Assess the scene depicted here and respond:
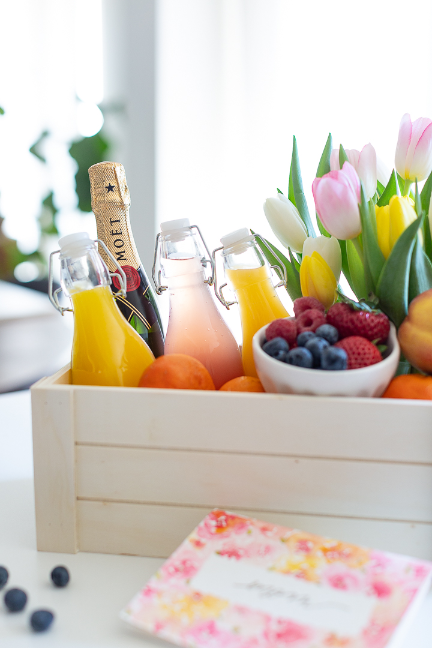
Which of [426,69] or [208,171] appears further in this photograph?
[208,171]

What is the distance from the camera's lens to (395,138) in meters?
1.37

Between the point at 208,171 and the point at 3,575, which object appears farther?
the point at 208,171

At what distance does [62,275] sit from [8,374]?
0.73 m

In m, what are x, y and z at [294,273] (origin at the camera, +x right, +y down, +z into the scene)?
(0.10, -0.07, 0.67)

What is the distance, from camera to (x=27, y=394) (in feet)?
3.09

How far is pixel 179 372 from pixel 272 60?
49.8 inches

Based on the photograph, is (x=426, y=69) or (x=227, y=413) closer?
(x=227, y=413)

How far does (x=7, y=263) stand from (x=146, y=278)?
59 centimetres

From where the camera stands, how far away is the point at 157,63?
5.16ft

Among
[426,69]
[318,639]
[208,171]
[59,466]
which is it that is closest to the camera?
[318,639]

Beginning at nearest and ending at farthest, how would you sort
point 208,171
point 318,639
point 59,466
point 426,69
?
point 318,639 → point 59,466 → point 426,69 → point 208,171

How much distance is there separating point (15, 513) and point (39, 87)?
4.46 ft

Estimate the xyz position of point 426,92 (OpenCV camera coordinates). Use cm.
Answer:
(54, -60, 132)

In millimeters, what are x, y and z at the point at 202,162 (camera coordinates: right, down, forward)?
(-43, -519, 1648)

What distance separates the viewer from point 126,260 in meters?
0.69

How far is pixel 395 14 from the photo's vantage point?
4.34ft

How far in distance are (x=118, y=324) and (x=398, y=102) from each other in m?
1.14

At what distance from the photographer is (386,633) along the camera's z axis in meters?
0.32

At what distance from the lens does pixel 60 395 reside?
18.3 inches

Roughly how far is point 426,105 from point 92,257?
1.16 metres

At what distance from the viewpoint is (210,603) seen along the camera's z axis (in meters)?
0.36

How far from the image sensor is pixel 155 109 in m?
1.62
